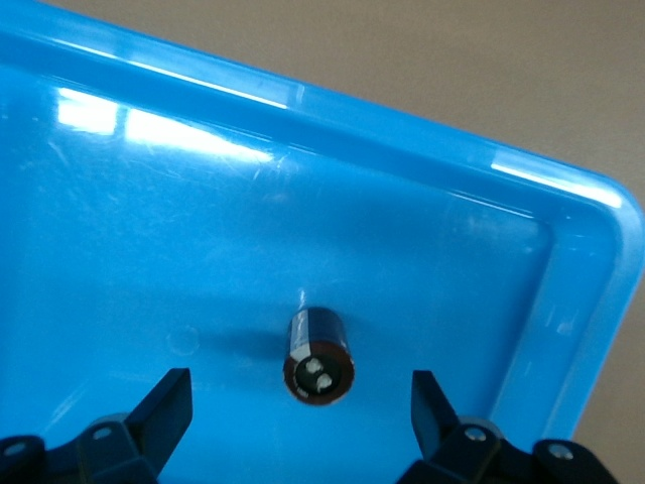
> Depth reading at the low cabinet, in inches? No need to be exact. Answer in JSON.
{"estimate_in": null}
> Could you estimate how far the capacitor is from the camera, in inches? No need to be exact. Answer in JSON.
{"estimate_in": 6}
